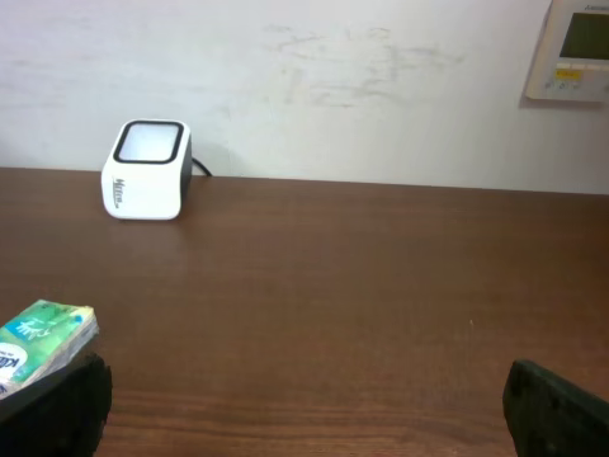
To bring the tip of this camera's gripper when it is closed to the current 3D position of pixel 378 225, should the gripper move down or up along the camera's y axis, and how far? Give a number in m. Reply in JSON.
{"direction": "up", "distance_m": 0.039}

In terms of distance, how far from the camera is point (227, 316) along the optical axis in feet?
1.178

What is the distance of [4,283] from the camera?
380 millimetres

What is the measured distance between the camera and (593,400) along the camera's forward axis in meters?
0.071

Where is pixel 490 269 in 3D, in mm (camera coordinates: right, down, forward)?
(202, 45, 445)

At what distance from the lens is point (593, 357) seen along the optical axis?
339 millimetres

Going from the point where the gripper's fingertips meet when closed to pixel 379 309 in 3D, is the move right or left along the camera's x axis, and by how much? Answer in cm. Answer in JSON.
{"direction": "right", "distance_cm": 6.9}

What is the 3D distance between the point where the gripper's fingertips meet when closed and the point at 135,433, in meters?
0.218

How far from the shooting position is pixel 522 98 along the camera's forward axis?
1.863 feet

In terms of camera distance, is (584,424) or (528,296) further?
(528,296)

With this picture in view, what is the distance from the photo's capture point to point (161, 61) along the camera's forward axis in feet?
1.797

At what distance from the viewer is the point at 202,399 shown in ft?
0.932

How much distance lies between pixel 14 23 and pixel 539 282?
0.704m

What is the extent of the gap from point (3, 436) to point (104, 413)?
0.033m

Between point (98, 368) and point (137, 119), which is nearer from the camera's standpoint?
point (98, 368)

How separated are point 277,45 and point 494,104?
0.311 m

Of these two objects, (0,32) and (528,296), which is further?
(0,32)

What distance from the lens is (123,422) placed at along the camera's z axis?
266 millimetres

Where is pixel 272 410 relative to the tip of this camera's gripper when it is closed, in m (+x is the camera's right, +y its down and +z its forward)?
(-0.022, 0.089, 0.184)

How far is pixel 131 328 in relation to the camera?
0.340 meters

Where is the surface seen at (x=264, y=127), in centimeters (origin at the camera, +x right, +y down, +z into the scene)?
(-5.7, -14.5, 59.2)

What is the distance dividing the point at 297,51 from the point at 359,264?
0.298 meters

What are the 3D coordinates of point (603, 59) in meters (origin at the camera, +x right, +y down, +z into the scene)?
(0.389, -0.221, 0.528)

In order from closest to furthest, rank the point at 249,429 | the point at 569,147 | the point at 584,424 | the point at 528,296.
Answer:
1. the point at 584,424
2. the point at 249,429
3. the point at 528,296
4. the point at 569,147

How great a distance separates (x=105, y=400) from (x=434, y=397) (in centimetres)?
25.9

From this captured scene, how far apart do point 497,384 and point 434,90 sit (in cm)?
40.1

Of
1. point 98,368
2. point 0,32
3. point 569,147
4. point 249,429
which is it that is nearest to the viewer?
point 98,368
